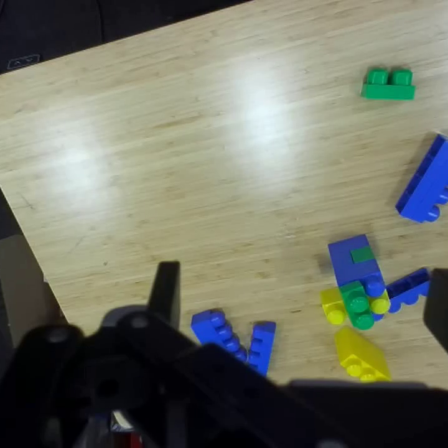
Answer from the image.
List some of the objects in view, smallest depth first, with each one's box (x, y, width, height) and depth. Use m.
green toy brick: [361, 68, 55, 32]; 0.613 m
green toy brick: [339, 281, 36, 49]; 0.616 m
yellow toy brick: [369, 289, 21, 25]; 0.634 m
blue toy brick: [328, 235, 57, 62]; 0.649 m
yellow toy brick: [320, 287, 26, 38]; 0.673 m
green toy brick: [350, 246, 25, 18]; 0.691 m
blue toy brick: [374, 268, 56, 54]; 0.746 m
yellow toy brick: [335, 327, 56, 55]; 0.785 m
blue toy brick: [248, 322, 28, 54]; 0.839 m

